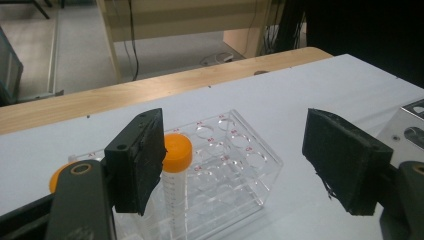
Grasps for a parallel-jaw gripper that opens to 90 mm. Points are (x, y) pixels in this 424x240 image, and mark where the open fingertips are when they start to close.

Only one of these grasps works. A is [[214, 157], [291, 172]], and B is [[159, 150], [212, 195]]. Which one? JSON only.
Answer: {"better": "B", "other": "misses"}

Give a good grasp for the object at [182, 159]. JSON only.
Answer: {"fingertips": [[144, 181], [209, 173]]}

